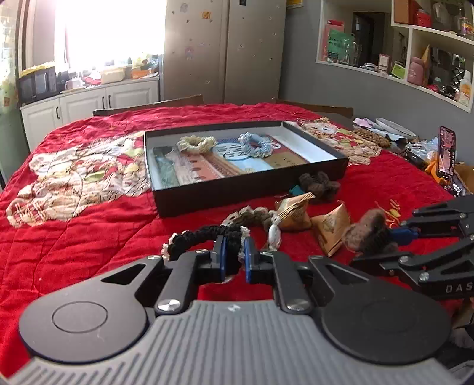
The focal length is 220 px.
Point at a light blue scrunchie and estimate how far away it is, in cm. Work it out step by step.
Position in the image: (264, 150)
Endpoints: (240, 135), (268, 155)
Size in pixels = √((268 − 240)² + (155 − 135)²) = 34 px
Physical size ≈ 6.4 cm
Depth = focal length × physical size ÷ size in pixels = 220 × 6.4 ÷ 34 = 41.4 cm
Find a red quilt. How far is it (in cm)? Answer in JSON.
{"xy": [53, 254], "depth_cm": 18.0}
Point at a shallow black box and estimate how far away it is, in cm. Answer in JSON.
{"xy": [186, 198], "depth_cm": 25.2}
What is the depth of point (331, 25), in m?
1.08
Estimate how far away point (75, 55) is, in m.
1.47
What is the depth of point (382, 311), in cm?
4.7
